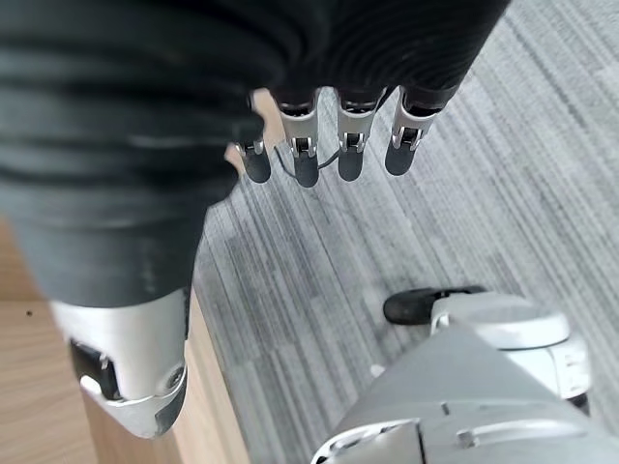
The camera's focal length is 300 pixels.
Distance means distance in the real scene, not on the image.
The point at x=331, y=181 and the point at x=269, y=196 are 6 in apart.
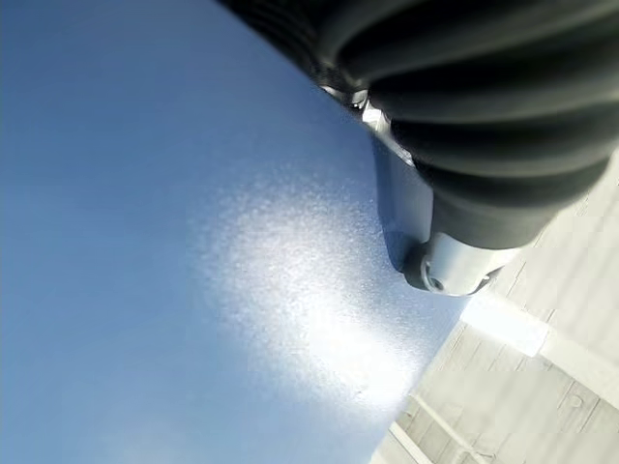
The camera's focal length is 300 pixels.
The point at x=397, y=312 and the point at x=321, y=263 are 3 in apart.
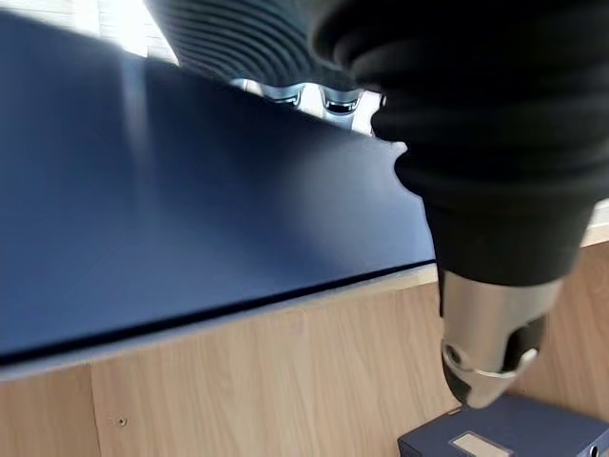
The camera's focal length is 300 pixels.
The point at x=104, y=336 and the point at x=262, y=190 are 2 in apart.
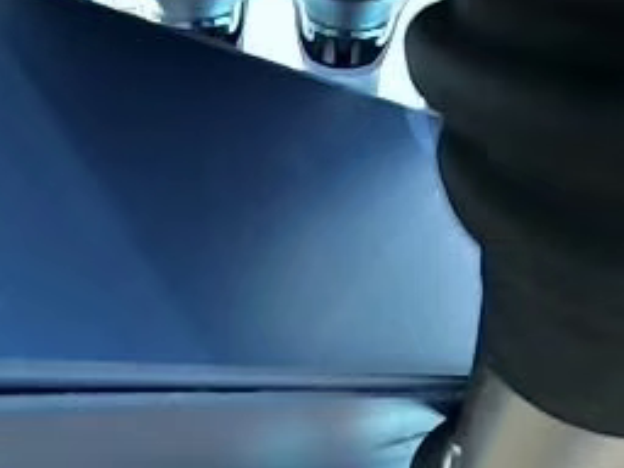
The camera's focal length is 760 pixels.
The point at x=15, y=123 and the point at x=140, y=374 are 1 in apart.
